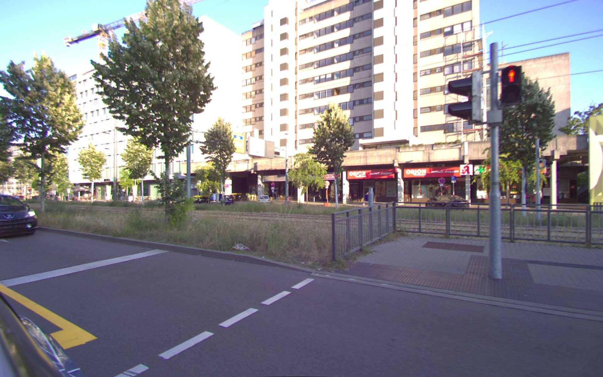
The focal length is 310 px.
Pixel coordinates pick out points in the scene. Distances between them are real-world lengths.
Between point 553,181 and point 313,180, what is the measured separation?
77.0 feet

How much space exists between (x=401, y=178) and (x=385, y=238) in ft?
103

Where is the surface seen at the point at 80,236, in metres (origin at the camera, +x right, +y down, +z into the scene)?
(-6.76, 1.49, 9.78)

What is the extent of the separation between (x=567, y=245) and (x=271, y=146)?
101 feet

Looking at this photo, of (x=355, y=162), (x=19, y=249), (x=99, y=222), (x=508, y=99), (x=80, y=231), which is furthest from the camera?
(x=355, y=162)

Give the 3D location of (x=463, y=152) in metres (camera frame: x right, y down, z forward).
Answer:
(17.25, -3.56, 32.53)

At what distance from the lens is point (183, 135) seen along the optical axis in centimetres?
984

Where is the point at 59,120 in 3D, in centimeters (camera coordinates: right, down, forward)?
(-1198, -329, 1579)

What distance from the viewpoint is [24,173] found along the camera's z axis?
4681 centimetres

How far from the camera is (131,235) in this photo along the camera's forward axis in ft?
30.4

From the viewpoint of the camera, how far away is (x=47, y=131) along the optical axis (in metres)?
15.0

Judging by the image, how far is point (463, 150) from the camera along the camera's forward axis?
32.5 m

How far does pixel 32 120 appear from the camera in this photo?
15198 millimetres

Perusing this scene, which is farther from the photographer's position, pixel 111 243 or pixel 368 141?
pixel 368 141

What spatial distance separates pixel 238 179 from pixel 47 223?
5393cm

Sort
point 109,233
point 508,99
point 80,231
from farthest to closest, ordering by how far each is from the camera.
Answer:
point 80,231 → point 109,233 → point 508,99

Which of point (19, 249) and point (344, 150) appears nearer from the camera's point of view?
point (19, 249)

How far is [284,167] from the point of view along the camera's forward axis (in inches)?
1762

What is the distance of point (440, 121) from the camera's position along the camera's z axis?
150 feet

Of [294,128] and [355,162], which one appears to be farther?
[294,128]

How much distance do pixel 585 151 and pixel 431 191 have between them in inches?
608

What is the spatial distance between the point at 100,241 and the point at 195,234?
2.89 meters

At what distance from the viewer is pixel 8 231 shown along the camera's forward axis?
9.69 metres
